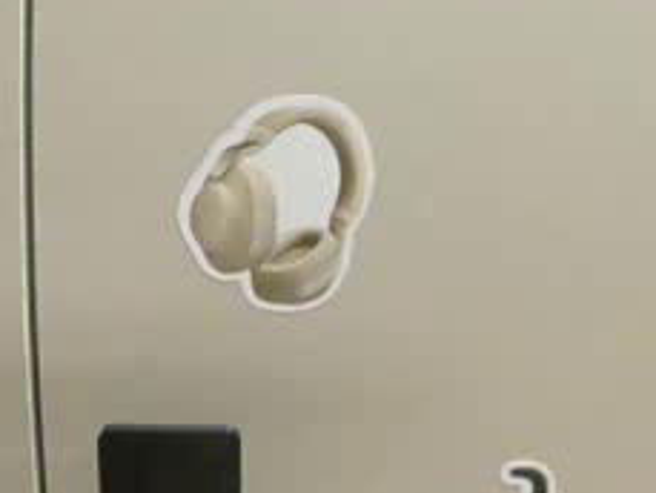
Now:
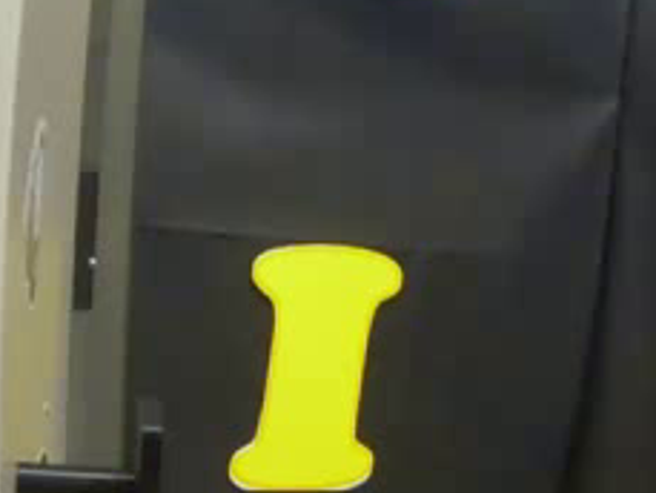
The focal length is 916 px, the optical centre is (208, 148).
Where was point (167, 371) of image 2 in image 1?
hidden
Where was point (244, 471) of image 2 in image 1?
hidden
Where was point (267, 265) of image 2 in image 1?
out of view
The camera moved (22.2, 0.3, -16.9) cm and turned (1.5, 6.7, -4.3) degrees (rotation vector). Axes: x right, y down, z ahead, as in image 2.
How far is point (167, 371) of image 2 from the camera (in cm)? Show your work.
In image 1: hidden, so can't triangulate
Depth ≈ 87.4 cm
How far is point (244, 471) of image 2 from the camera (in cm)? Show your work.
In image 1: hidden, so can't triangulate
Depth ≈ 88.5 cm
